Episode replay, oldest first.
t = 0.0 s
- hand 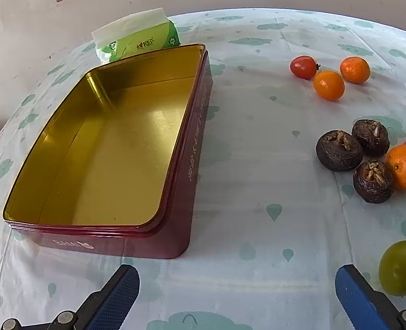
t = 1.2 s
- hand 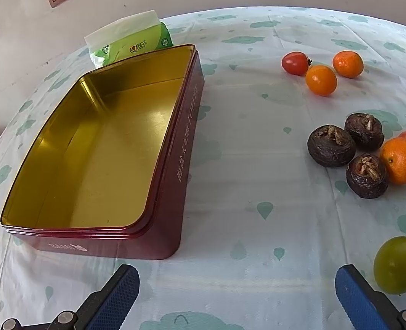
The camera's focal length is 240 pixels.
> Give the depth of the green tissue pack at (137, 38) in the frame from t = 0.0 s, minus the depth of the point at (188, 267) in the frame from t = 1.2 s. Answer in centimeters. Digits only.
19.7
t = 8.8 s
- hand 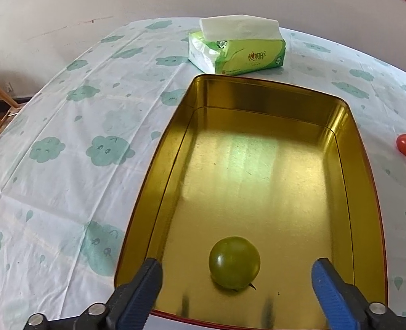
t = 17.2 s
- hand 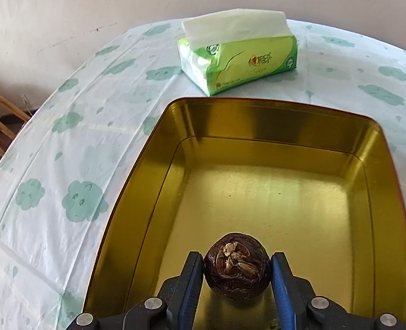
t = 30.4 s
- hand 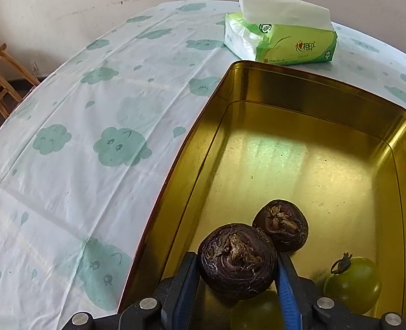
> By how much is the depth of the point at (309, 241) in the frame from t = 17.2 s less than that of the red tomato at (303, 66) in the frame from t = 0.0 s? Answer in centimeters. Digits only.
10.1
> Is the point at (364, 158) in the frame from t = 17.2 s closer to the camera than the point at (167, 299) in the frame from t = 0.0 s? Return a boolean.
false
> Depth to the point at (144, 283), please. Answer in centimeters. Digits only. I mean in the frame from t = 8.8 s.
8.4
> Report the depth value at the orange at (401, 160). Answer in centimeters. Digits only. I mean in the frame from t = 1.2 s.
12.9
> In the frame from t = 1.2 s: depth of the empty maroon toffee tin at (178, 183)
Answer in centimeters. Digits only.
16.5
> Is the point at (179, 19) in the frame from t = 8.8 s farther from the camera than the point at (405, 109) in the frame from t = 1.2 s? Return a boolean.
true
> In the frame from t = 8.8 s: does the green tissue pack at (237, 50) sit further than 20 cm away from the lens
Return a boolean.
true
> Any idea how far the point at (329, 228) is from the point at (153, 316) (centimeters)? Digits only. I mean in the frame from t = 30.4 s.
13.4
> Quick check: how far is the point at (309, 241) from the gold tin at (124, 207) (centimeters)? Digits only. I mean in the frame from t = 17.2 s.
12.9
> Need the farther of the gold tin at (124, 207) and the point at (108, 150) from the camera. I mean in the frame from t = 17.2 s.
point at (108, 150)
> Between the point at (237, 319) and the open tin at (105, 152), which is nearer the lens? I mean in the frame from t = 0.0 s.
point at (237, 319)
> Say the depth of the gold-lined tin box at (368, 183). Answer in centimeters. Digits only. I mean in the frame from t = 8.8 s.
15.8
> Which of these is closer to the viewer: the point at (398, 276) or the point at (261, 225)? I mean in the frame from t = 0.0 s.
point at (398, 276)
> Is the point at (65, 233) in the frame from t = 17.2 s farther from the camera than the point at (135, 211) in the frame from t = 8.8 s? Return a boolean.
true
